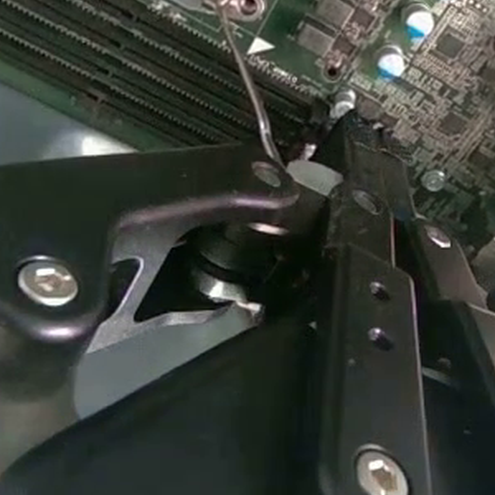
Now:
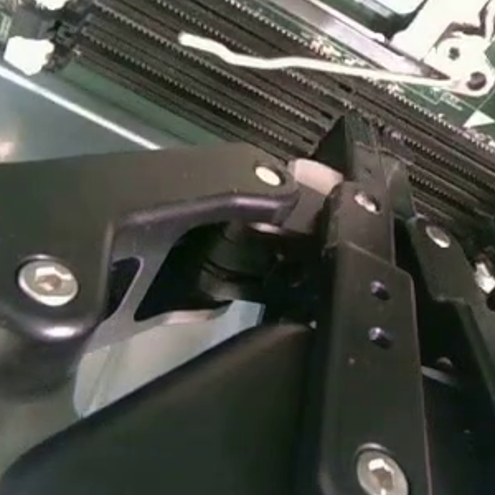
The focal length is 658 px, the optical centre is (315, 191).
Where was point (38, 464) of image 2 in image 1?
on the gripper
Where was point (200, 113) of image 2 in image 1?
[2, 48]
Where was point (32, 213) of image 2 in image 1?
on the gripper
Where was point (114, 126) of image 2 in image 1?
out of view
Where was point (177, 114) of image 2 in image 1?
out of view
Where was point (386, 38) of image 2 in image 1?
out of view
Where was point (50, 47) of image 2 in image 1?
out of view
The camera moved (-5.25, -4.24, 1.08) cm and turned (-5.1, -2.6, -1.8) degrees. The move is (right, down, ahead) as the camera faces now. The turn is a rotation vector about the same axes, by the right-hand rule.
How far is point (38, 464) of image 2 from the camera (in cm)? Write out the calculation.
Same point in image 1: it moves with the camera, so can't triangulate
Depth: about 5.7 cm
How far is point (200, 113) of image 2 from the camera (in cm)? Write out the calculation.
Same point in image 1: (2, 48)
Lens distortion: small
Without the rotation = (2, 48) rotated by (5.1, 2.6, 1.8) degrees = (36, -21)
Disparity in x = 36 - 200 = -164 px
Pixels from centre = 36 - 315 = -279 px
Depth = (focal length * move right - pixels from centre * move ahead) / disparity = (658 * (-5.25) - (-279) * 1.08) / (-164) = (-3454.5 - (-301.32)) / (-164) = -3153.18 / (-164) = 19.2 cm
